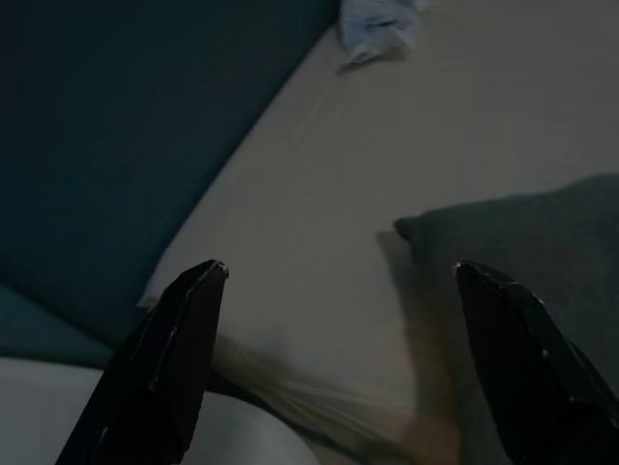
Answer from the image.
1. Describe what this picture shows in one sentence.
A dim view between two black gripper fingers shows a pale fabric-covered surface with a grey pillow on it and a crumpled light-blue item near the top.
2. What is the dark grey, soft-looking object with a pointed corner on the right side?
It looks like a pillow or cushion.
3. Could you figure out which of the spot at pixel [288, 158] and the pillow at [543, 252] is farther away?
spot at pixel [288, 158]
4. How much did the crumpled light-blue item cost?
The photo can't tell that.
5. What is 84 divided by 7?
12
